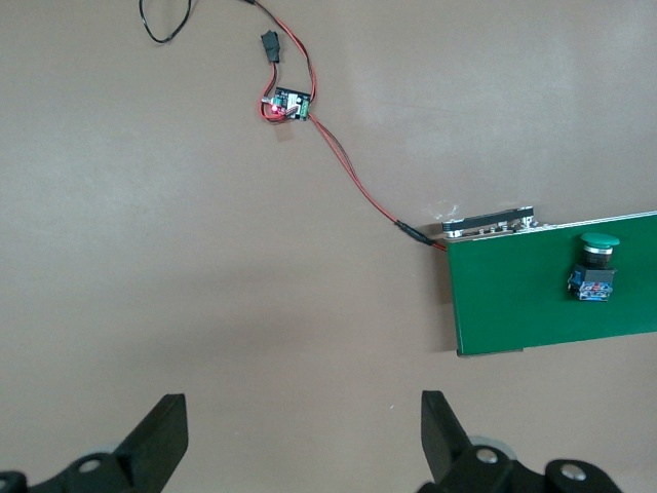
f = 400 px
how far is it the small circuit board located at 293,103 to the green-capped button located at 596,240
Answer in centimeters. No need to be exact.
Roughly 42 cm in a straight line.
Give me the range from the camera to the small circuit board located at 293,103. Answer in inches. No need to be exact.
I'd say 21 in.
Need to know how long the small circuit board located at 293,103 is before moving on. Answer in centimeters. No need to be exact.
Looks like 5 cm.
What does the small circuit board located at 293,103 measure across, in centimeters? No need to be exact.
Looks like 4 cm.
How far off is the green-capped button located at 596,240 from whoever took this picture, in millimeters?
Around 469 mm.
